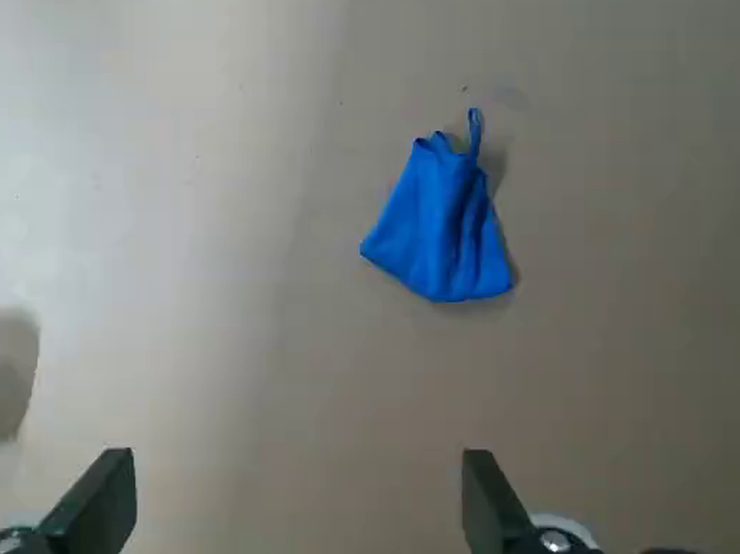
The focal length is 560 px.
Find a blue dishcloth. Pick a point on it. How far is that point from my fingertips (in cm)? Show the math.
Where the fingertips would meet: at (302, 455), depth ≈ 15.6 cm
Blue dishcloth: at (435, 239), depth ≈ 55.5 cm
Forward = object depth − fingertip depth = 55.5 − 15.6 = 39.9 cm
Right of the fingertips ≈ 11.0 cm
Down from the fingertips ≈ -7.5 cm
Straight-line distance = √(forward² + right² + down²) = √(39.9² + 11.0² + (-7.5)²) = 42.1 cm
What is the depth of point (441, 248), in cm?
55.5
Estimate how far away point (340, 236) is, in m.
0.571
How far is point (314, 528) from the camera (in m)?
0.615
